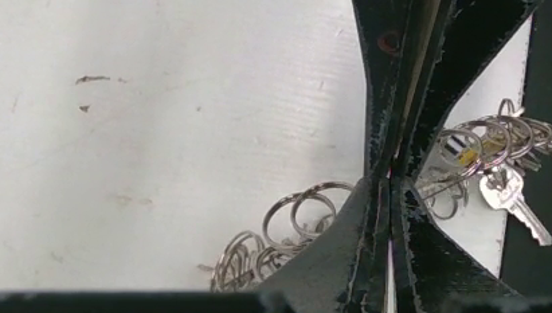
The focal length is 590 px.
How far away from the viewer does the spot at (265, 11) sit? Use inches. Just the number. 12.9
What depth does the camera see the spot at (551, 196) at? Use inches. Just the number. 11.6
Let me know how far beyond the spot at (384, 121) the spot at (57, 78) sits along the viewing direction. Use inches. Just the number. 8.0
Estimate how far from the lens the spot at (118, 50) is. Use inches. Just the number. 13.2
